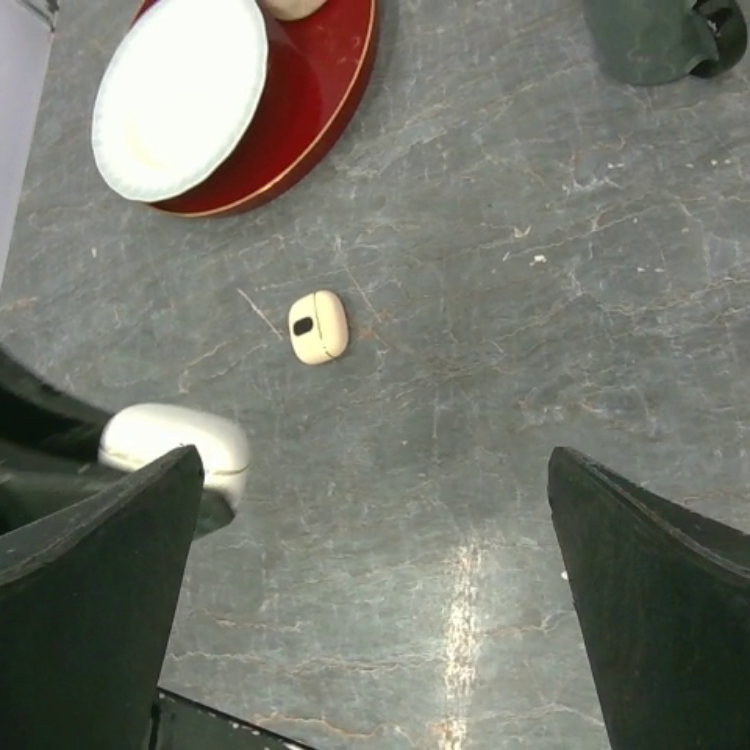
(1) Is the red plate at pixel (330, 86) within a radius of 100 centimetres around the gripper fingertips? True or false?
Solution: True.
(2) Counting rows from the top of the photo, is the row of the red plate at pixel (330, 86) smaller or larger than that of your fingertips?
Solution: The row number is smaller for the red plate at pixel (330, 86).
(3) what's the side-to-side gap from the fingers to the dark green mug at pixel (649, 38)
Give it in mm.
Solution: It's 158 millimetres to the right.
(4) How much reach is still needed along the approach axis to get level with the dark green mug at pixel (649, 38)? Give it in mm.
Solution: 292 millimetres or so.
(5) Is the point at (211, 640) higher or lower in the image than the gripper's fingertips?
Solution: The point at (211, 640) is lower in the image.
